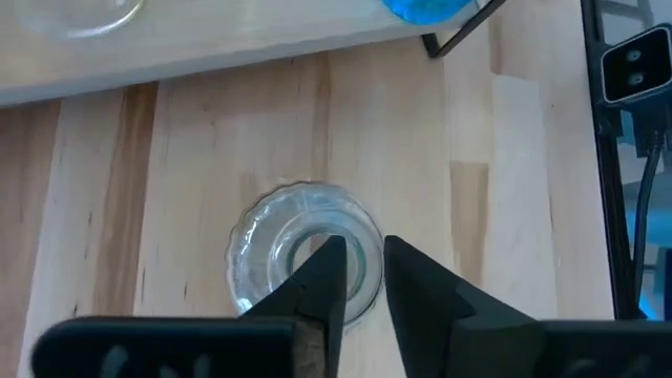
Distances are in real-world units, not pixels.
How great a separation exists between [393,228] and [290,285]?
14.6cm

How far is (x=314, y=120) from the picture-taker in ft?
0.673

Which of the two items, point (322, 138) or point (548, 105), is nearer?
point (322, 138)

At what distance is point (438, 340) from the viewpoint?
63 mm

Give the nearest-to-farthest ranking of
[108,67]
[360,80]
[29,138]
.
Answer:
[108,67], [29,138], [360,80]

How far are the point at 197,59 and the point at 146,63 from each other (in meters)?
0.021

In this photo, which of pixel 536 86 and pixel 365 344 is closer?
pixel 365 344

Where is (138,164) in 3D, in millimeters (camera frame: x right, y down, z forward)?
(-104, -14, 175)

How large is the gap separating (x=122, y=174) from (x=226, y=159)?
52mm

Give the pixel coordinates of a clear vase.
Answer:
(263, 243)

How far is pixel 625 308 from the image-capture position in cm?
25.0

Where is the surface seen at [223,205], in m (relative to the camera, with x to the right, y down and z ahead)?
(-0.062, 0.007, 0.184)

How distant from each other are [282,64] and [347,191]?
0.086m

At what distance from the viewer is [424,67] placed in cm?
23.2

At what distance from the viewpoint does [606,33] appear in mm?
281

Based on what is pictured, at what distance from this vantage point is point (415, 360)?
0.076 metres

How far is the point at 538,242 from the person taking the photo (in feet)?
0.781

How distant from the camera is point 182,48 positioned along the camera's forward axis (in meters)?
0.148
